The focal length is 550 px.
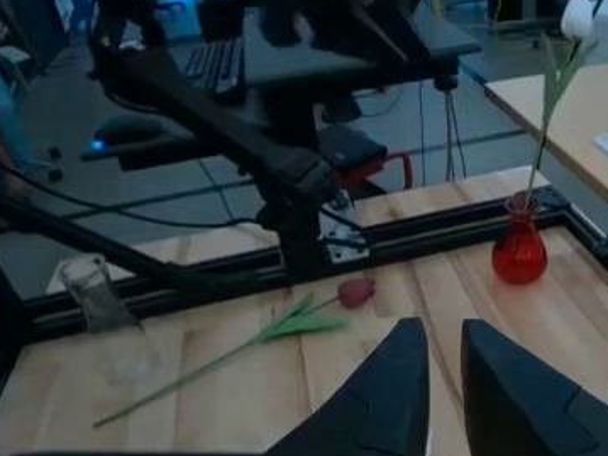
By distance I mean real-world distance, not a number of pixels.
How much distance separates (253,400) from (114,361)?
0.587ft

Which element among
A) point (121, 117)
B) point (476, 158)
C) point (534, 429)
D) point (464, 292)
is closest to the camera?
point (534, 429)

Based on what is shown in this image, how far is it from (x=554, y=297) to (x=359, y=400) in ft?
2.04

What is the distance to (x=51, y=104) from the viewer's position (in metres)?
4.29

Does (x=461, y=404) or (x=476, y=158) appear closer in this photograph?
(x=461, y=404)

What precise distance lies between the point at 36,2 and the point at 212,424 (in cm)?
526.2

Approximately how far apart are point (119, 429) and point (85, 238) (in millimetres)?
213

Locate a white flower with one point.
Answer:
(574, 17)

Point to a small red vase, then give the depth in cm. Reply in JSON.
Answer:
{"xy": [519, 253], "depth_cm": 63.5}

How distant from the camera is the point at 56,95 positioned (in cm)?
444.5

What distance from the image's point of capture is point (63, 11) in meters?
5.20

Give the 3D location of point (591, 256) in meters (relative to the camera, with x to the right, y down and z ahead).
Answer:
(0.373, 0.037, 0.667)

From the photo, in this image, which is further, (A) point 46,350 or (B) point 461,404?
(A) point 46,350

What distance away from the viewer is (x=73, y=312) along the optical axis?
0.74 metres

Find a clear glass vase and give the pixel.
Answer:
(93, 294)

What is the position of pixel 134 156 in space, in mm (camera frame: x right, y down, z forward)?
(-305, -130, 1084)

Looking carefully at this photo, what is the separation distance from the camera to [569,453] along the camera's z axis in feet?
0.18

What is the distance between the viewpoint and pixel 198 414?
577 millimetres

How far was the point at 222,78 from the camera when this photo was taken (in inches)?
48.01

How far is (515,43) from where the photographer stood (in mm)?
4158
